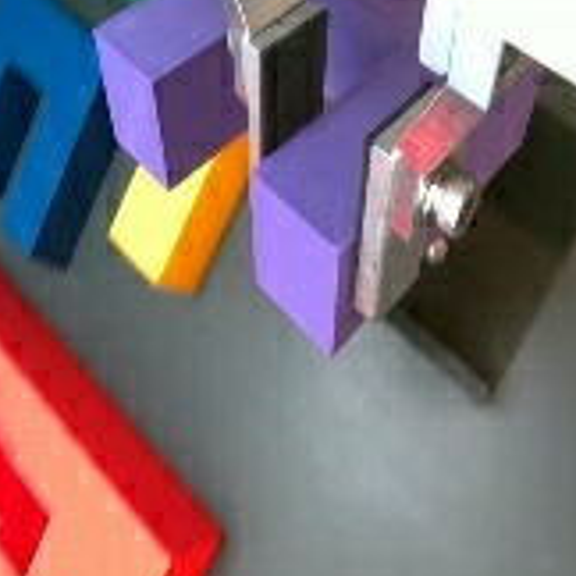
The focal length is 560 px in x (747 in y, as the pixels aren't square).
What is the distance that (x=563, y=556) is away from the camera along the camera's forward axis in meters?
0.233

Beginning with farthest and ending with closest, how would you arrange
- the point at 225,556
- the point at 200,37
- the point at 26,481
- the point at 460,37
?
the point at 26,481, the point at 225,556, the point at 200,37, the point at 460,37

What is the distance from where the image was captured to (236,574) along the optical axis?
287 mm

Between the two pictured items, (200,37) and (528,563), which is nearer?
(200,37)

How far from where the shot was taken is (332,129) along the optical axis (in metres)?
0.155

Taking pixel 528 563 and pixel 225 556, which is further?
pixel 225 556

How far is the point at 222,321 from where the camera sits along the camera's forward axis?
1.003ft

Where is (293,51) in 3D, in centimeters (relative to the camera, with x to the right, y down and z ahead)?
(0.1, -4.3, 14.0)

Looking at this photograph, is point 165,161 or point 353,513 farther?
point 353,513

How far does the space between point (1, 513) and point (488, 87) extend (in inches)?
11.96

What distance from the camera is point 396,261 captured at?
132 millimetres

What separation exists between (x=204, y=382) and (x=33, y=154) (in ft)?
0.465

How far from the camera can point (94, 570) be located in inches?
10.12

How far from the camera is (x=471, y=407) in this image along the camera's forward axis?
253 mm

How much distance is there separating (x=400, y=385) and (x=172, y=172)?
13.8 cm

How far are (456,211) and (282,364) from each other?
0.187 m

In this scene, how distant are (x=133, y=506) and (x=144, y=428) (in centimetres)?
6.4

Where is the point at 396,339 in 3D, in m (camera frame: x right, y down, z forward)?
(0.053, 0.019, 0.269)

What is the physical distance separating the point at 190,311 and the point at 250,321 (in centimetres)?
3.8

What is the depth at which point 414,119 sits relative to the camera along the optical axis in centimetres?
11.7

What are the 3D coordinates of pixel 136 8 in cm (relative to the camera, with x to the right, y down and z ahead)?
(-4.9, -6.7, 18.5)

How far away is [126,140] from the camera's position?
194 millimetres

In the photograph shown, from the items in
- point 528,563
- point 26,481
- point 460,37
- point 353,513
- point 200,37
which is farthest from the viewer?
point 26,481
